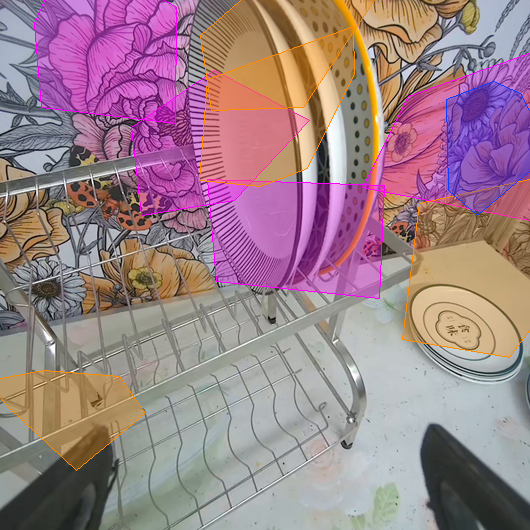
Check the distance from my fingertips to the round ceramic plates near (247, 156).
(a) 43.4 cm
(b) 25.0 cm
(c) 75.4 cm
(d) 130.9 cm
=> (b)
